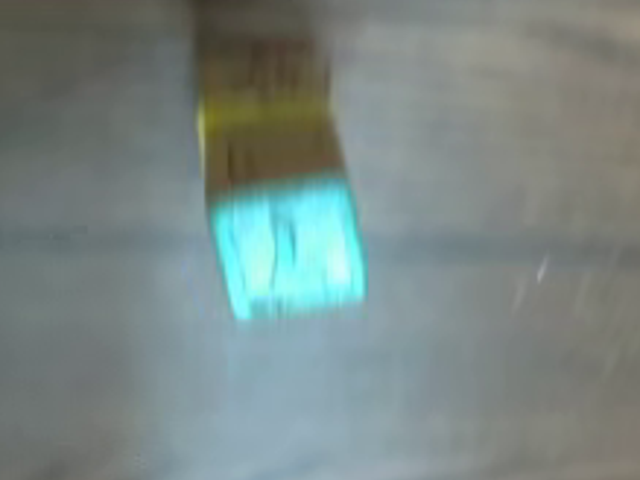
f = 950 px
How much distance lies between the point at (x=162, y=256) and the point at (x=471, y=340), point to point, in cm? Return JSON.
=> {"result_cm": 10.0}
dist the point at (x=626, y=65) to the point at (x=147, y=42), in cm? Return JSON.
=> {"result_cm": 12.4}
How far is the point at (x=413, y=270) from the point at (x=574, y=346), in cm? Return JSON.
=> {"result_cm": 6.5}
Camera-to-point at (x=121, y=21) range, in cm? Return JSON.
=> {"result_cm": 22.7}
